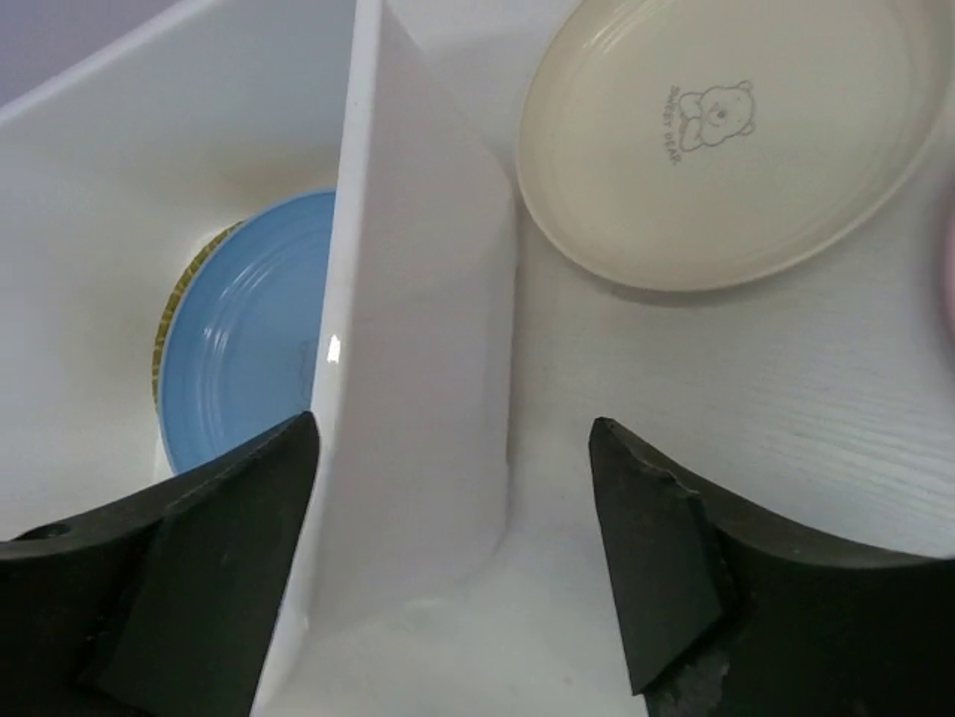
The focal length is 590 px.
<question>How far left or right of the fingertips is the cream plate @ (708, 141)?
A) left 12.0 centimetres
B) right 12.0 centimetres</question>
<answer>B) right 12.0 centimetres</answer>
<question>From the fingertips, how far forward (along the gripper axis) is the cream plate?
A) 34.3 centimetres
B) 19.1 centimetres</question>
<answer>B) 19.1 centimetres</answer>
